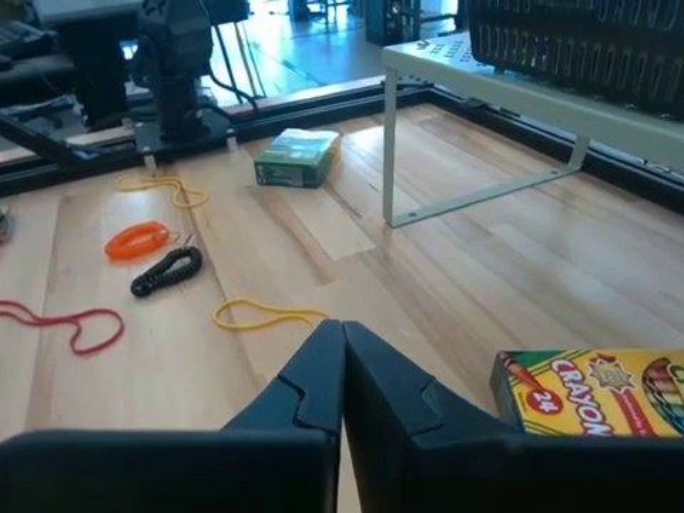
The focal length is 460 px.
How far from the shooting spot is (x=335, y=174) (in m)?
0.52

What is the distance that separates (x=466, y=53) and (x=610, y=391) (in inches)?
8.62

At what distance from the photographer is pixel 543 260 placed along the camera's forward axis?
1.236 feet

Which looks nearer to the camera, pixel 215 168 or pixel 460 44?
pixel 460 44

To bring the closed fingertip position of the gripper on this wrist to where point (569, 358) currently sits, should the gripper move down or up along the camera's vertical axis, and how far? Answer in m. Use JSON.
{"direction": "down", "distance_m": 0.035}

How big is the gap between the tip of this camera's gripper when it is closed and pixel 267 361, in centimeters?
20.1

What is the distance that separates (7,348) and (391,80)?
0.34 m

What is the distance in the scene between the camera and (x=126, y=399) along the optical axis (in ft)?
0.90

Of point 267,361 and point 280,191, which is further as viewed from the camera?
point 280,191

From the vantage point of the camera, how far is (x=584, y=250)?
38.5 centimetres

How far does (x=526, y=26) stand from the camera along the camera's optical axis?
23.5 cm

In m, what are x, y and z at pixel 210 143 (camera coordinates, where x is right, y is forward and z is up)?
(-0.173, 0.590, 0.147)

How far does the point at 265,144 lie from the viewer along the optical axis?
61.1cm

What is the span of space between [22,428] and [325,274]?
0.23 metres

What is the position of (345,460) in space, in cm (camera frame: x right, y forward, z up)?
(0.1, 24.0, -10.7)

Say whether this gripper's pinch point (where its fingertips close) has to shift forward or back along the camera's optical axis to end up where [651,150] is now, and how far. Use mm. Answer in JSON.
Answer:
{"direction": "forward", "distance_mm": 75}

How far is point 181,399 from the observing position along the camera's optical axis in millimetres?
273

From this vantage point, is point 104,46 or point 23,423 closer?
point 23,423

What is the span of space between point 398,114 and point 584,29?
0.48 m

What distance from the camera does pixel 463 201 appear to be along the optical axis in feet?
1.50

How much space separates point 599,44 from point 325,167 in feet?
1.08

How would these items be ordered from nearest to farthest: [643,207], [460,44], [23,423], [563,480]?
[563,480], [23,423], [460,44], [643,207]

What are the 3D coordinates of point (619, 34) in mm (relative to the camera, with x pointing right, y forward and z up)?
(113, 197, 90)

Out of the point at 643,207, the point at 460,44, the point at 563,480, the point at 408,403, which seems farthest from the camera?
the point at 643,207

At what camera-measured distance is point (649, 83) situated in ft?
0.64

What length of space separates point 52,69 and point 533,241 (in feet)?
2.99

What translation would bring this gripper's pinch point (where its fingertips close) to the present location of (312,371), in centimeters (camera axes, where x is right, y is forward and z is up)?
(-0.6, -3.3, 0.0)
